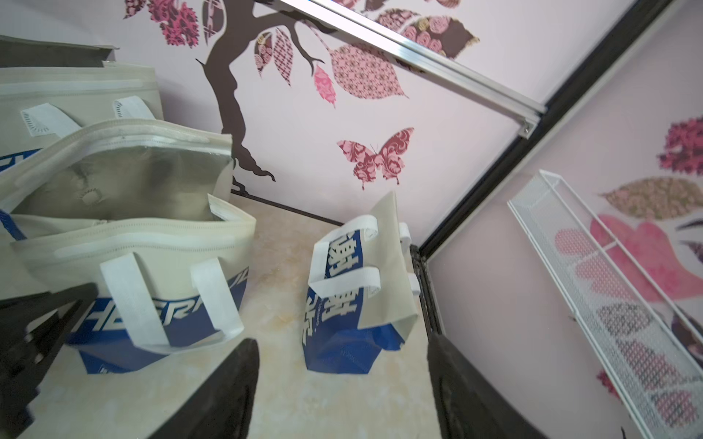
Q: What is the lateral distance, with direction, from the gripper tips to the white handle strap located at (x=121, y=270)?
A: 22.0 cm to the left
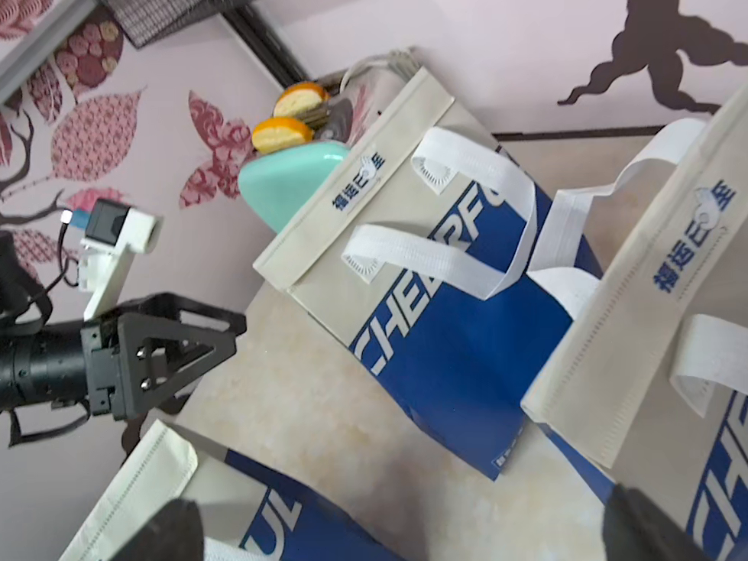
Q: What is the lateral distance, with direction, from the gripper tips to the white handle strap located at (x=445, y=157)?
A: 3.0 cm to the right
